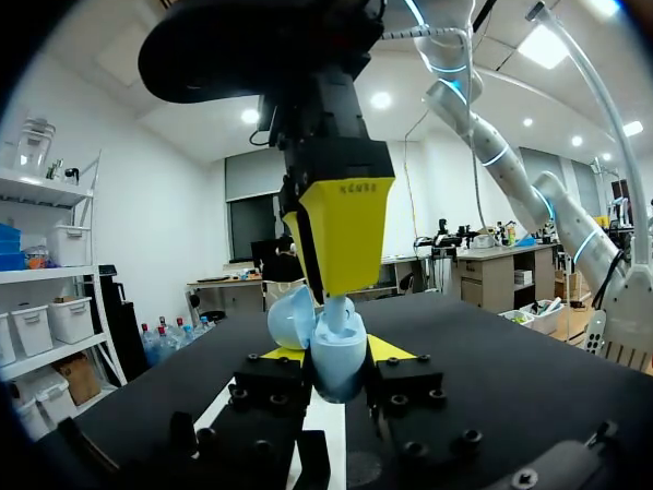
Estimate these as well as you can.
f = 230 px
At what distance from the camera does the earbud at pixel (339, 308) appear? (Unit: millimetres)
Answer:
92 millimetres.
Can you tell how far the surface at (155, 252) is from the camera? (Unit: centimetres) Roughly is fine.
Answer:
188 centimetres.
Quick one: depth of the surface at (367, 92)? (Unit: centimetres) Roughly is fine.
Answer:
189 centimetres.
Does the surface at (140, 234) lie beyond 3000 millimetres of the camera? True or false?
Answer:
False.
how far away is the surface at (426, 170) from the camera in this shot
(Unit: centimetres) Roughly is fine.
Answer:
282 centimetres.
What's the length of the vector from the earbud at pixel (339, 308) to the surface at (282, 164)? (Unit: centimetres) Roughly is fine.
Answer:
318 centimetres.
